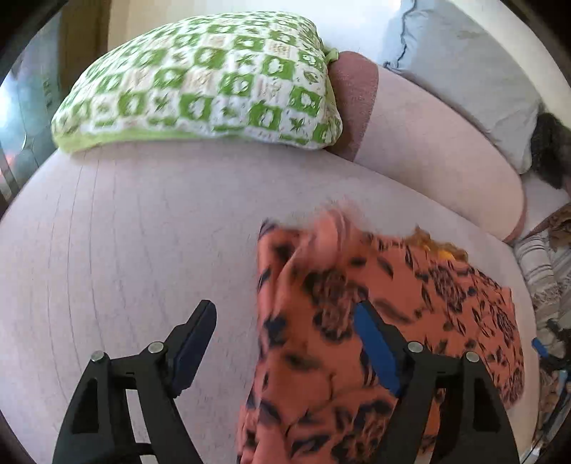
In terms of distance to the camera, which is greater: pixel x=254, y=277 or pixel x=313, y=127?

That's pixel x=313, y=127.

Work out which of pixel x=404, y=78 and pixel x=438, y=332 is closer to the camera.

Pixel x=438, y=332 is closer.

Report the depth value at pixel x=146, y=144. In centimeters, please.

Pixel x=146, y=144 sits about 27.4 centimeters away.

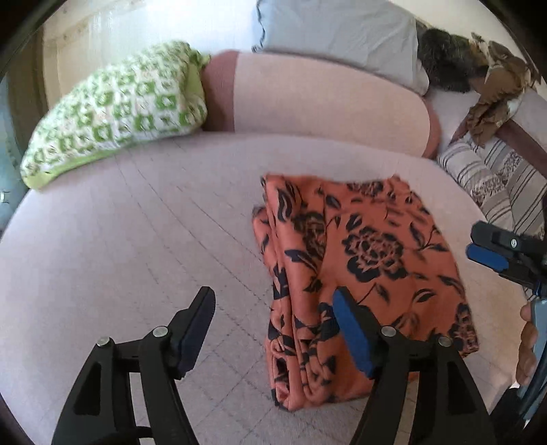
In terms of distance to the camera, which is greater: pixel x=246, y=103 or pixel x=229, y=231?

That's pixel x=246, y=103.

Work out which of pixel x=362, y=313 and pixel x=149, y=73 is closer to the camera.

Pixel x=362, y=313 is closer.

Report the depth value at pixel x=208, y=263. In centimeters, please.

Pixel x=208, y=263 sits about 19.9 centimeters away.

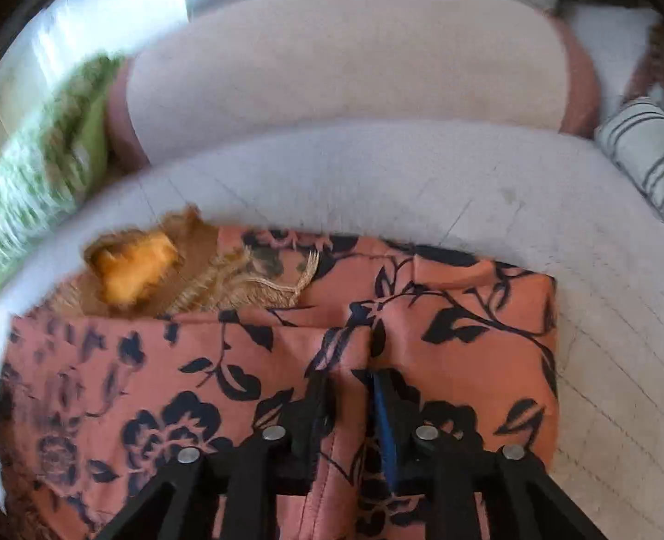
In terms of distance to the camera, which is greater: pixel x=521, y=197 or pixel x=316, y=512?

That's pixel x=521, y=197.

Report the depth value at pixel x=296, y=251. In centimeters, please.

Pixel x=296, y=251 sits about 18.1 centimeters away.

